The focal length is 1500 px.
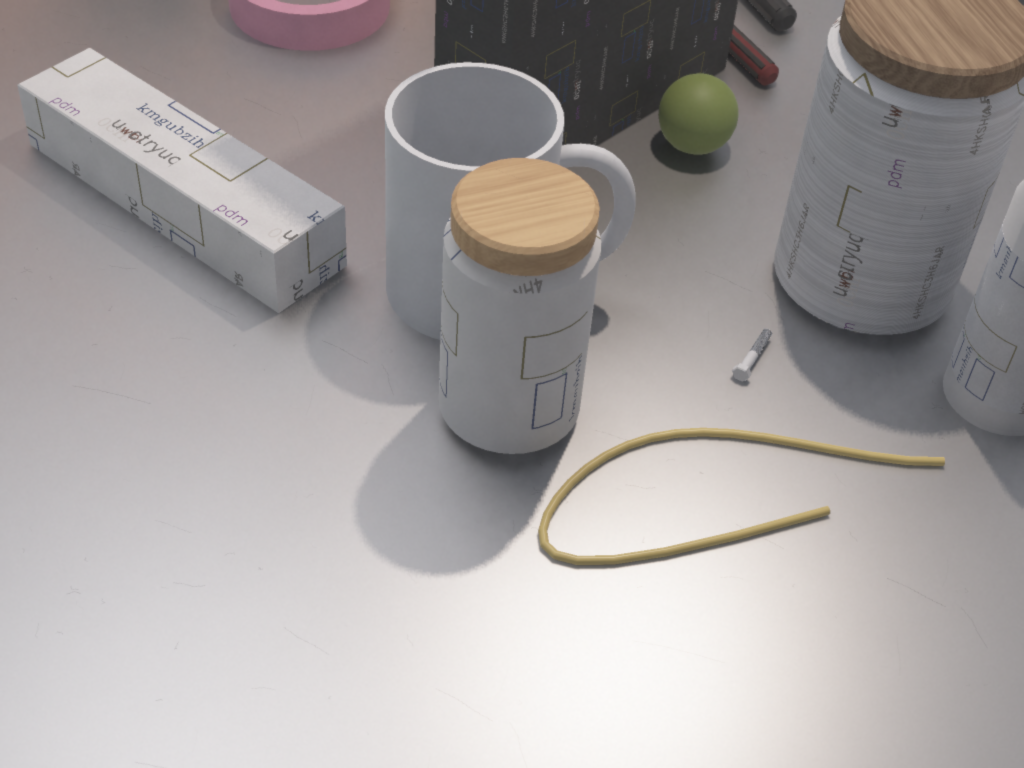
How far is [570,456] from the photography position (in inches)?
25.96

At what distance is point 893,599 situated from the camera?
616mm

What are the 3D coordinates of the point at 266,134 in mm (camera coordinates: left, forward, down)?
(132, 804, -134)

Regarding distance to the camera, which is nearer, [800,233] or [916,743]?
[916,743]

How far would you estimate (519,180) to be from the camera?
1.960ft

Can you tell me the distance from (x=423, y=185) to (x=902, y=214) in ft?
0.696

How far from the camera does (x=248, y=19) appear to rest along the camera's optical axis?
859mm

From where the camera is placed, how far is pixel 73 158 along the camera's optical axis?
30.00 inches

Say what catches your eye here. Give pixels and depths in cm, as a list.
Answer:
- jar [900,158]: 64.2 cm
- ball [698,114]: 78.2 cm

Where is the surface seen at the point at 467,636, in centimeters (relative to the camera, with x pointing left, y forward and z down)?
(1.8, 59.2, 10.0)

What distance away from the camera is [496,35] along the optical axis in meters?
0.710

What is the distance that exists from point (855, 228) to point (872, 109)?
6.2 cm

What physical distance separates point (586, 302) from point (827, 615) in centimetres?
16.1

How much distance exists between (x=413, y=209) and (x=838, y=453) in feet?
0.714

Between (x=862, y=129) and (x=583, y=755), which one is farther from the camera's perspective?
(x=862, y=129)

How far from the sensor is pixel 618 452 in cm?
65.9

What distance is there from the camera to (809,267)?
70.9cm

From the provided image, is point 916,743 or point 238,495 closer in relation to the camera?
point 916,743
